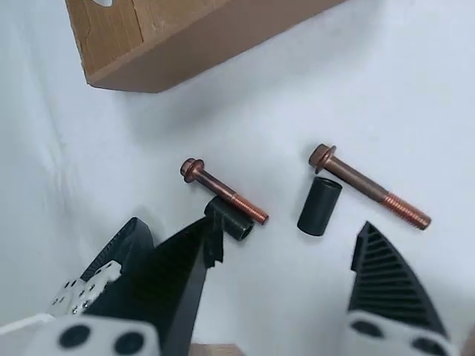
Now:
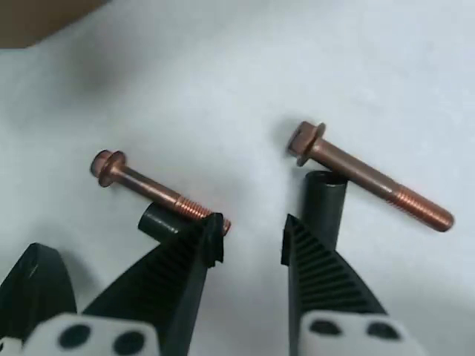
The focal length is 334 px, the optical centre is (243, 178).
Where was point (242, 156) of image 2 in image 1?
[279, 166]
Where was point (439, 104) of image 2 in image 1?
[415, 135]
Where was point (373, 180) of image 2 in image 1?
[367, 186]
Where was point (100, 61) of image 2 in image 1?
[198, 101]
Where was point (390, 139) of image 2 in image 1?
[381, 158]
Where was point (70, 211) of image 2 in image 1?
[162, 199]
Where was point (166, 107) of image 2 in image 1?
[233, 131]
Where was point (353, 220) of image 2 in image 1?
[355, 218]
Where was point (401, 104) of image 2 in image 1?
[388, 135]
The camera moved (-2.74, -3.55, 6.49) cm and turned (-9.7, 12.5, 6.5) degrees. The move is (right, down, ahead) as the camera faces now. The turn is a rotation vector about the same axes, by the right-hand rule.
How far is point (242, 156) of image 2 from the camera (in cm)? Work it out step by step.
Match in image 1: (279, 166)
Lens distortion: small
Without the rotation = (279, 166) rotated by (9.7, -12.5, -6.5) degrees = (201, 108)
Parallax in y = 108 - 156 = -48 px
Pixels from centre = 108 - 178 = -70 px
Depth = (focal length * move down - pixels from centre * move ahead) / parallax = (334 * (-3.55) - (-70) * 6.49) / (-48) = (-1185.7 - (-454.3)) / (-48) = -731.4 / (-48) = 15.2 cm
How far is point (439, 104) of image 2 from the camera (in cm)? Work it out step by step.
Match in image 1: (415, 135)
Lens distortion: small
Without the rotation = (415, 135) rotated by (9.7, -12.5, -6.5) degrees = (327, 67)
Parallax in x = 327 - 439 = -112 px
Pixels from centre = 327 - 243 = 84 px
Depth = (focal length * move right - pixels from centre * move ahead) / parallax = (334 * (-2.74) - 84 * 6.49) / (-112) = (-915.16 - 545.16) / (-112) = -1460.32 / (-112) = 13.0 cm
